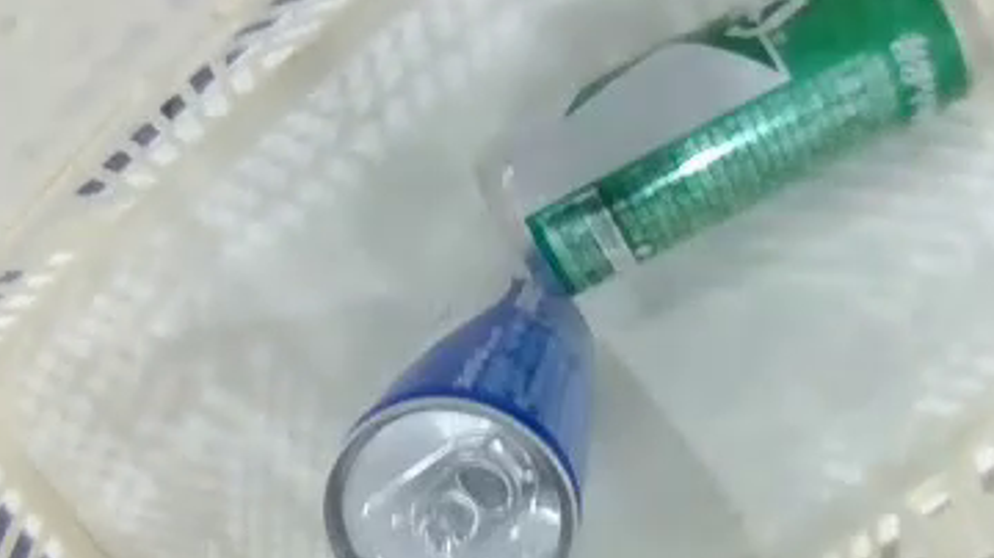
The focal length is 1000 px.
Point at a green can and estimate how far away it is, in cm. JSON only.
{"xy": [752, 117], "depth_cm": 24.9}
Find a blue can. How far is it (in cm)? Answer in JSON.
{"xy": [462, 462], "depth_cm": 18.9}
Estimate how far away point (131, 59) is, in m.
0.194
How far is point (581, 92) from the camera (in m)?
0.272
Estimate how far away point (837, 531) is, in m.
0.325
